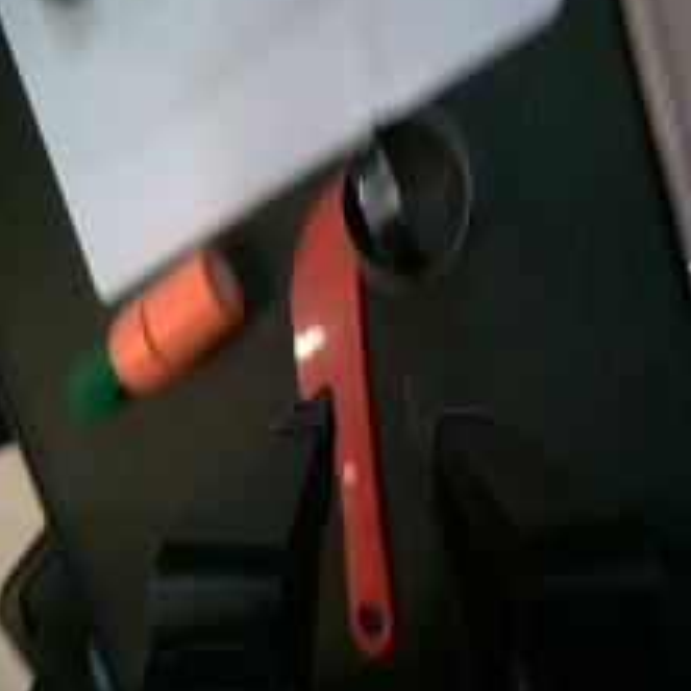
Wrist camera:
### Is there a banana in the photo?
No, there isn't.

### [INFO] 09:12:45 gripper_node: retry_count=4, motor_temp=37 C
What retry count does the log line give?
The log line gives a retry count of 4.

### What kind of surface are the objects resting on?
A dark, flat tabletop

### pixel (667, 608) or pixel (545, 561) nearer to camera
Pixel (545, 561) is in front.

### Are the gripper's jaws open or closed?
Open

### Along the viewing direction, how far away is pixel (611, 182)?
The camera is 20.6 cm from pixel (611, 182).

